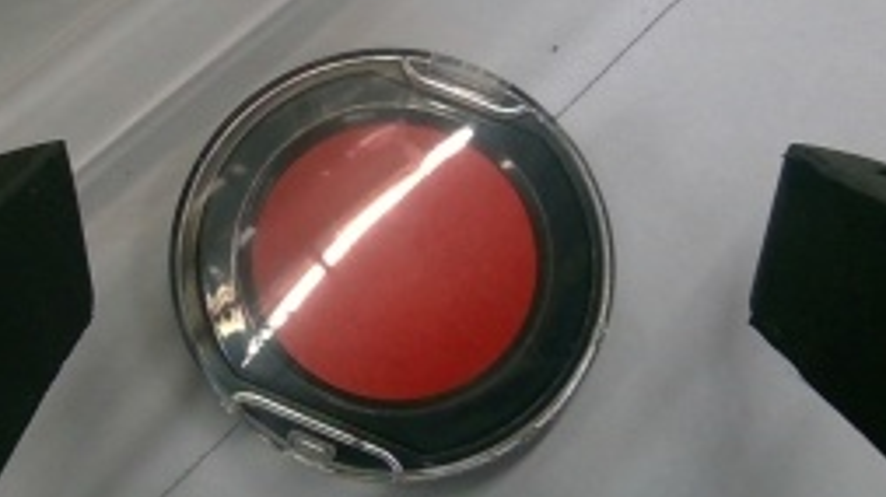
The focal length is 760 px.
Can I get the width of the red round case? Use centimetres.
6.2

What's the straight distance from the table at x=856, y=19 over to the red round case at x=390, y=260? Use centimetres.
9.3

Depth of the red round case from the viewer? Use centimetres.
10.9

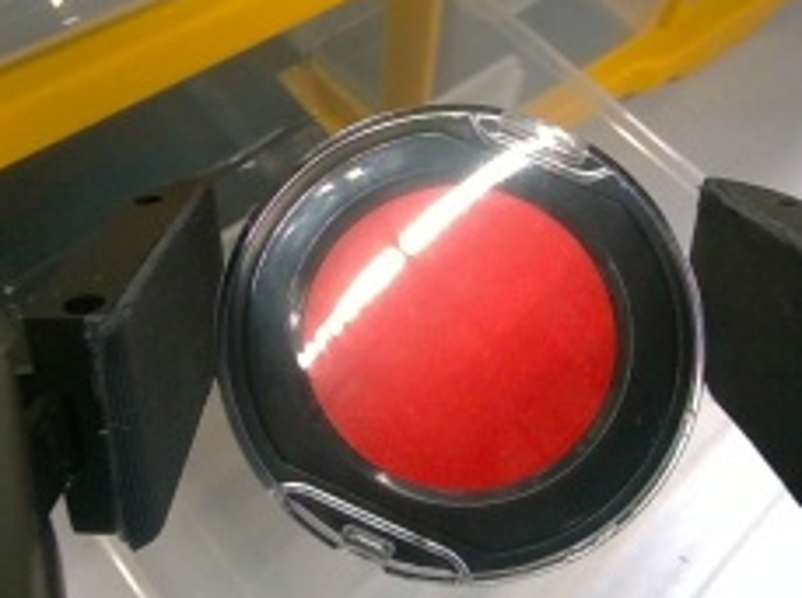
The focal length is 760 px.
Can I get the width of the red disc? Use centimetres.
3.7

Depth of the red disc from the viewer? Use centimetres.
8.9

